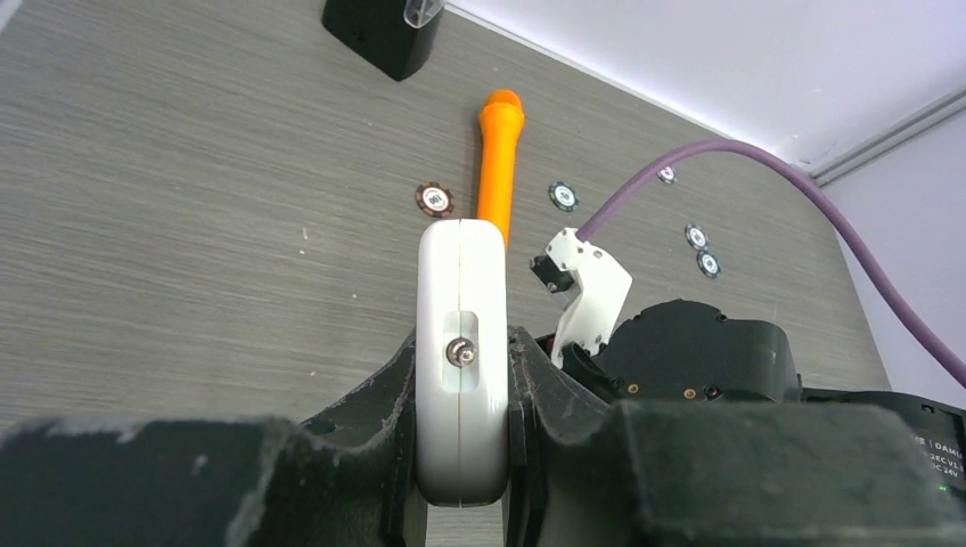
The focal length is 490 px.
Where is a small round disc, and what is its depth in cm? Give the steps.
Location: (434, 196)
Edges: (416, 199), (453, 199)
Apparent size = 453 − 416 = 37 px
True size ≈ 3.8 cm
Depth = focal length × true size ÷ apparent size = 490 × 3.8 ÷ 37 = 50.3 cm
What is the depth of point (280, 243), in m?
0.40
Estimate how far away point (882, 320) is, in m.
0.78
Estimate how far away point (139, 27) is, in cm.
42.4
